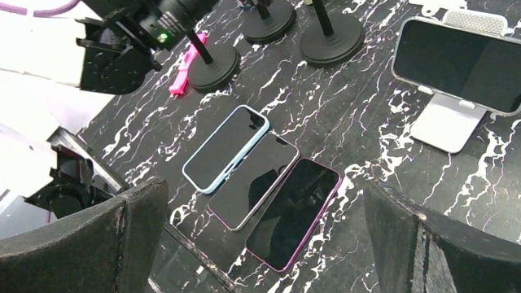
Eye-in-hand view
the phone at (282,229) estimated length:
145 millimetres
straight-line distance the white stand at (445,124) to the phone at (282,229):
245 millimetres
